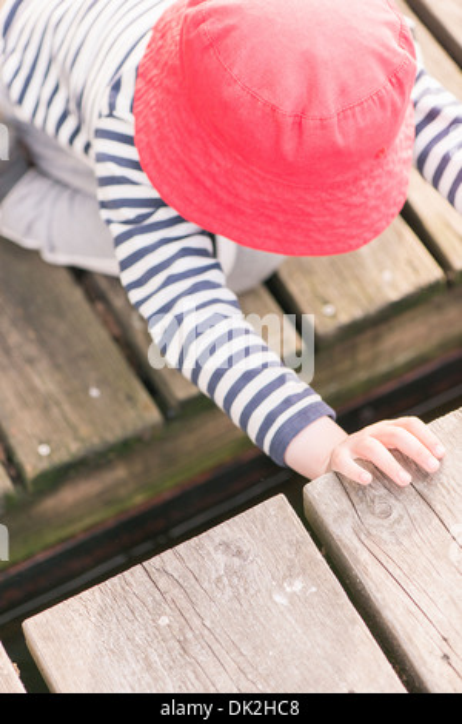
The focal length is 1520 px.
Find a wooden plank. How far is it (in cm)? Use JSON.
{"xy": [214, 620], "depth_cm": 76.7}
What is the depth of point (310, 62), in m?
0.82
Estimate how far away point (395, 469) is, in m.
0.80
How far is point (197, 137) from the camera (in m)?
0.87
